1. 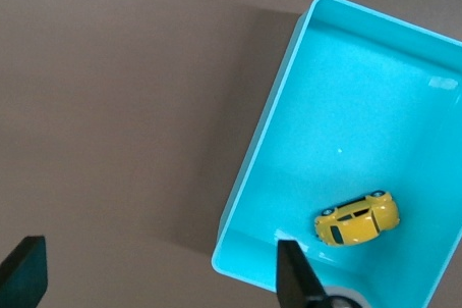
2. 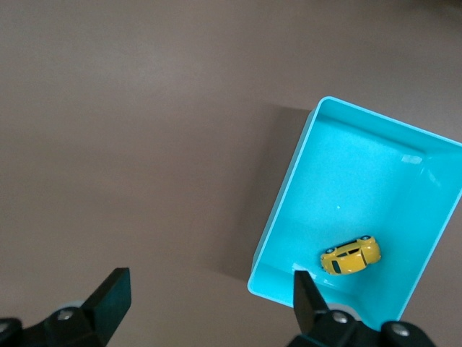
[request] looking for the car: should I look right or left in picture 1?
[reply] right
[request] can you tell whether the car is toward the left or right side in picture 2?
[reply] right
